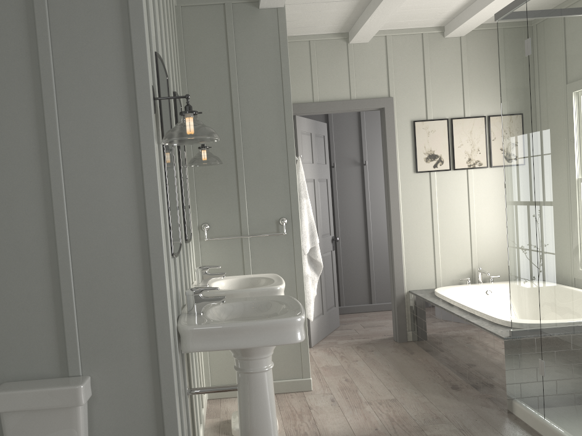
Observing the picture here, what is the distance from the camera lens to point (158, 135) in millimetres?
2142

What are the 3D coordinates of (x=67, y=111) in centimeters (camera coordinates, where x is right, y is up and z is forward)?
(-82, 39, 195)

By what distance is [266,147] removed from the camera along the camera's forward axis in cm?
380

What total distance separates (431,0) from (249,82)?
1597 mm

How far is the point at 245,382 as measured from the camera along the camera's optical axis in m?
2.41

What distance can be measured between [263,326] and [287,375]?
1.80m

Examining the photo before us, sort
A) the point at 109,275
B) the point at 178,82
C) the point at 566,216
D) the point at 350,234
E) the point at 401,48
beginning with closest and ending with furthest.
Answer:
the point at 109,275
the point at 566,216
the point at 178,82
the point at 401,48
the point at 350,234

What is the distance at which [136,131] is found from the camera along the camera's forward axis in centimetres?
198

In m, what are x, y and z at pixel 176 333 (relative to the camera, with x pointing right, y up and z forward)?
(-0.47, -0.47, 2.17)

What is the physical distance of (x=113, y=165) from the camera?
1.97 meters

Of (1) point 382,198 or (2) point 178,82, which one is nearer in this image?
(2) point 178,82

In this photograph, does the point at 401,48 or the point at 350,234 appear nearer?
the point at 401,48

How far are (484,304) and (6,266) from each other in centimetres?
398

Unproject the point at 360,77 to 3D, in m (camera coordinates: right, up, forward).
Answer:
(0.60, 1.24, 4.90)

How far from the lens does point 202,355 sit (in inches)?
143

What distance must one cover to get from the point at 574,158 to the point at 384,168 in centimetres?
239

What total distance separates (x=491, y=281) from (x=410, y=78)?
76.6 inches

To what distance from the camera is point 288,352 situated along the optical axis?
3864 millimetres

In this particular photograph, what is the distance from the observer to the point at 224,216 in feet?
12.4

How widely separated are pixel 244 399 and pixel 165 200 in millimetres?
970

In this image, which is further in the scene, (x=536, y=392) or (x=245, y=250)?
(x=245, y=250)

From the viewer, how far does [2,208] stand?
75.9 inches

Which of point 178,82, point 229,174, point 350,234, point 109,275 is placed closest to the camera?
point 109,275
